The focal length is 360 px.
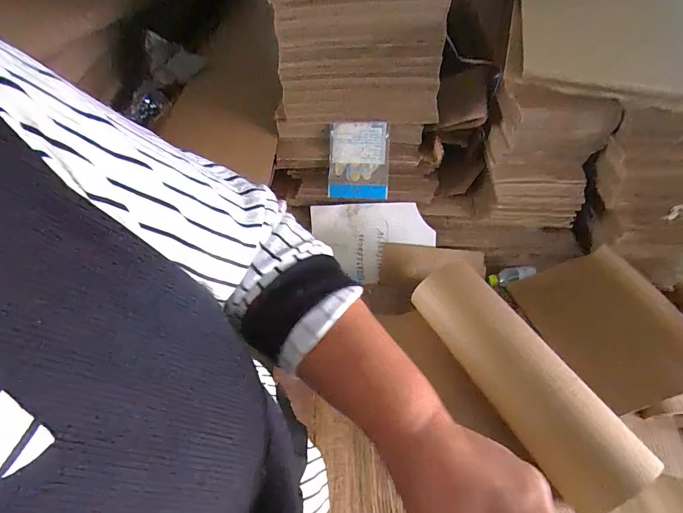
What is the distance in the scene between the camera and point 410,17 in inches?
25.45

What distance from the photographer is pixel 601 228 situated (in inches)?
33.66

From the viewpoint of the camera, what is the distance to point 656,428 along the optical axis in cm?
67.2

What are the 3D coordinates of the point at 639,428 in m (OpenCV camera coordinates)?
(0.552, 0.318, 0.668)

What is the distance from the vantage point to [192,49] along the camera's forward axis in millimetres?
945

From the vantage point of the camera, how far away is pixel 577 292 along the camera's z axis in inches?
31.98

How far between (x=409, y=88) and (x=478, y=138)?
8.35 inches

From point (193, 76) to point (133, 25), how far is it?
0.216 metres

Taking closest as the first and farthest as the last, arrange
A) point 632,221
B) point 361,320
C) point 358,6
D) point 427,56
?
point 361,320
point 358,6
point 427,56
point 632,221

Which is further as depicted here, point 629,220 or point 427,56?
point 629,220

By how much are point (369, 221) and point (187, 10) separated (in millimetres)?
693

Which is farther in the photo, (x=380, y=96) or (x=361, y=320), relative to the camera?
(x=380, y=96)

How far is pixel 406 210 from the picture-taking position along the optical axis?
2.937ft

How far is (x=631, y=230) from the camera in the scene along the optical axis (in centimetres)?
82.3

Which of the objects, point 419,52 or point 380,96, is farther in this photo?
point 380,96

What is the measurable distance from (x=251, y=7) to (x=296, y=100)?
18.9 cm

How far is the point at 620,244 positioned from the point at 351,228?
2.114 feet

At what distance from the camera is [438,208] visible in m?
0.917

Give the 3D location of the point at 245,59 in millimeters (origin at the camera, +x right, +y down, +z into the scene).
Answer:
(-228, -468, 858)

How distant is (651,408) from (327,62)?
880 millimetres

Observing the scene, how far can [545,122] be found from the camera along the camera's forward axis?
0.721m

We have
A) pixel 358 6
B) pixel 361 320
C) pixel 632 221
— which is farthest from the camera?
pixel 632 221

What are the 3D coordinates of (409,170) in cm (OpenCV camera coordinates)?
(16.7, -21.1, 88.5)
